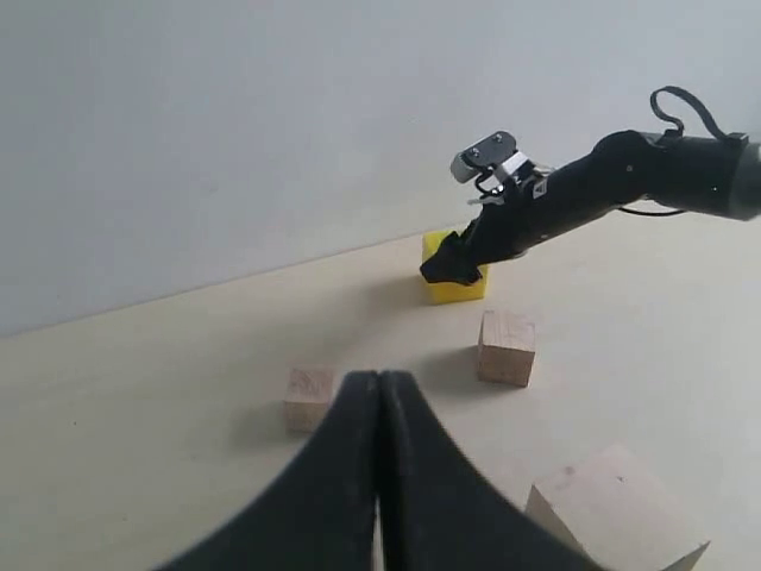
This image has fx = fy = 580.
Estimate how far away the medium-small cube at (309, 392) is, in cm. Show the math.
Physical span ≈ 5.7 cm
Opposite edges: (302, 430), (315, 366)
Apparent span = sqrt((315 - 302)^2 + (430 - 366)^2) = 65 px
Depth = focal length * physical span / apparent span = 580 * 5.7 / 65 = 50.9 cm
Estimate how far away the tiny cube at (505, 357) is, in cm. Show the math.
Physical span ≈ 6.8 cm
Opposite edges: (502, 382), (511, 313)
Apparent span = sqrt((511 - 502)^2 + (382 - 313)^2) = 70 px
Depth = focal length * physical span / apparent span = 580 * 6.8 / 70 = 56.3 cm
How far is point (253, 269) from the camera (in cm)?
70.2
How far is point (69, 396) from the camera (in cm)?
55.3
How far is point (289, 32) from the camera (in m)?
0.567
